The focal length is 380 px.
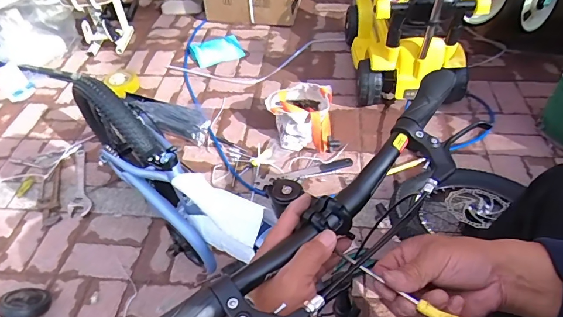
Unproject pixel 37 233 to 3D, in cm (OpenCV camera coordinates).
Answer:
(-70.3, 21.5, 109.9)

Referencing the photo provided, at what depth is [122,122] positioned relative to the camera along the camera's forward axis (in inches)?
33.64

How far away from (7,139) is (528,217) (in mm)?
1607

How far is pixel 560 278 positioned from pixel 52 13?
2.454 m

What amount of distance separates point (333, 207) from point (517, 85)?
54.65 inches

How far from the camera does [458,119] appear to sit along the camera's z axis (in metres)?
1.325

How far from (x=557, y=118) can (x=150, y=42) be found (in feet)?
5.589

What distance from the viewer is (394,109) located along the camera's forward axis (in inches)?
53.42

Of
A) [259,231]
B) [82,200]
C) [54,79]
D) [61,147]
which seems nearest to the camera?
[259,231]

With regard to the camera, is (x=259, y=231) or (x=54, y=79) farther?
(x=54, y=79)

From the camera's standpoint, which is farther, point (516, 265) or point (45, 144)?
point (45, 144)

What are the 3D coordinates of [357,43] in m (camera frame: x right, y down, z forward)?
(0.295, -0.443, 1.470)

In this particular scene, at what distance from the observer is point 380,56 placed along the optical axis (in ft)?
3.998

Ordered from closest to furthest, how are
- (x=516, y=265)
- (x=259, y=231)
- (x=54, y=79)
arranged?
(x=516, y=265) → (x=259, y=231) → (x=54, y=79)

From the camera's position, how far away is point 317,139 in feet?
4.044

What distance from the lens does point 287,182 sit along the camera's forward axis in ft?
1.449

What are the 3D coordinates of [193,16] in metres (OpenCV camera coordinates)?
(-0.465, -0.750, 2.014)

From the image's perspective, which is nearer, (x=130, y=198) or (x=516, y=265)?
(x=516, y=265)

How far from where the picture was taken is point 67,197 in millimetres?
1184

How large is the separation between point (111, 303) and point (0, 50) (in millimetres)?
1515

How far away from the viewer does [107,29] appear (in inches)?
68.44

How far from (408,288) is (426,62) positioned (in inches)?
39.66

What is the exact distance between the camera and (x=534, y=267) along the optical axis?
36.4cm
